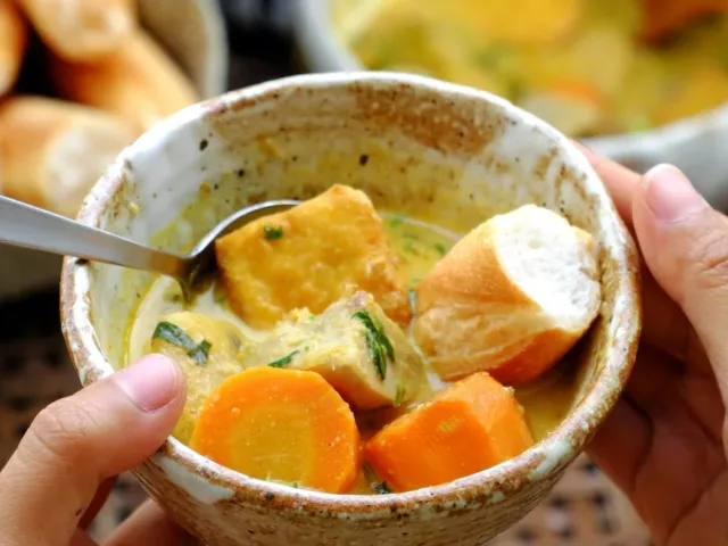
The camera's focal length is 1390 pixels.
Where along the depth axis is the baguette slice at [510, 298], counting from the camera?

approx. 32cm

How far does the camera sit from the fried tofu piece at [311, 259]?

approx. 35cm

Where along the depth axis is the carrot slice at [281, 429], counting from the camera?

approx. 30cm

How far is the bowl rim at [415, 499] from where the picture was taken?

approx. 28cm

